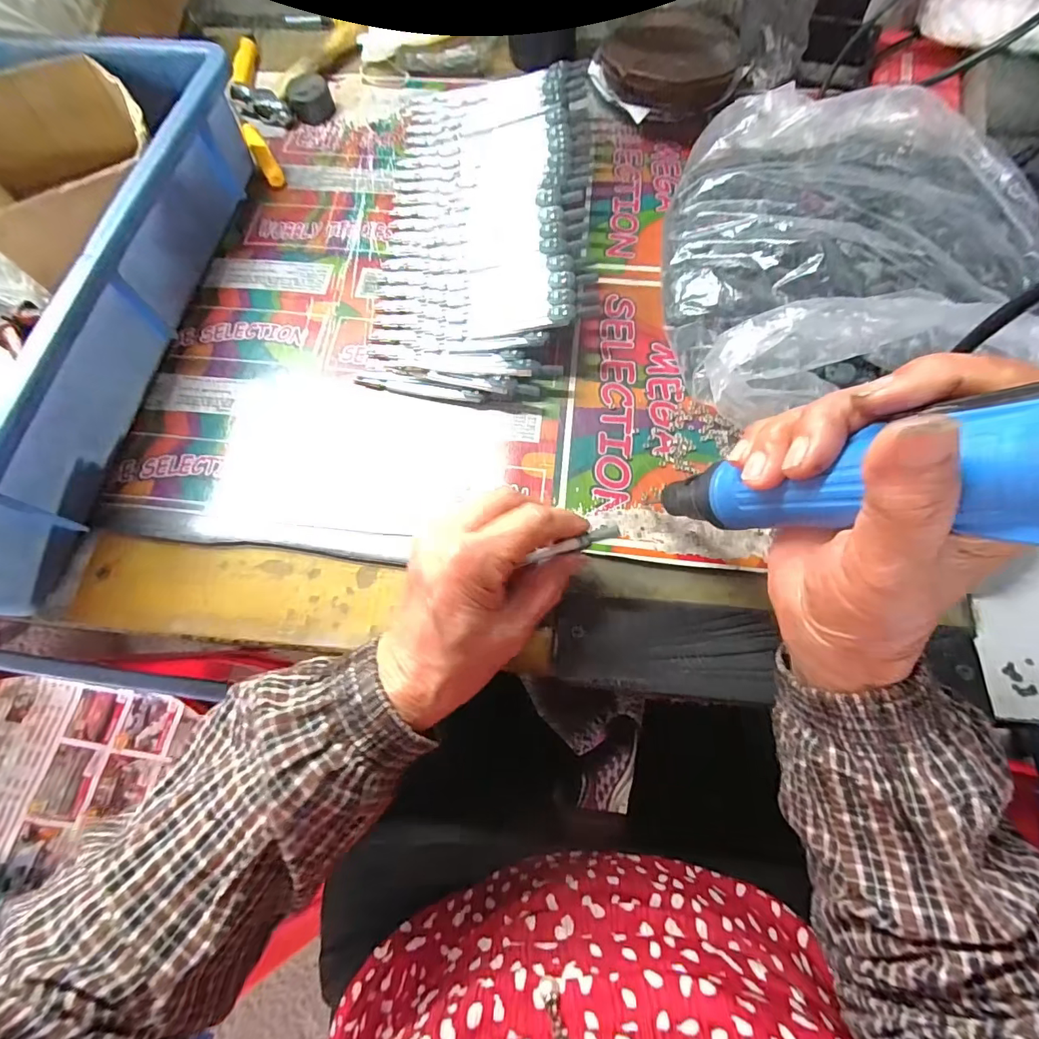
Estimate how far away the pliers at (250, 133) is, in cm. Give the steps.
Edge pixels: (240, 38), (272, 189)
True size parallel to the image plane ≈ 14.2 cm
Apparent size = sqrt((272 - 240)^2 + (189 - 38)^2) = 154 px
Focal length ≈ 470 px
Distance from the camera = focal length * true size / apparent size = 470 * 14.2 / 154 = 43.3 cm
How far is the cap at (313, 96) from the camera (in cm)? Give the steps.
Edge pixels: (312, 73), (312, 126)
True size parallel to the image plane ≈ 4.9 cm
Apparent size = 126 - 73 = 53 px
Distance from the camera = focal length * true size / apparent size = 470 * 4.9 / 53 = 43.5 cm
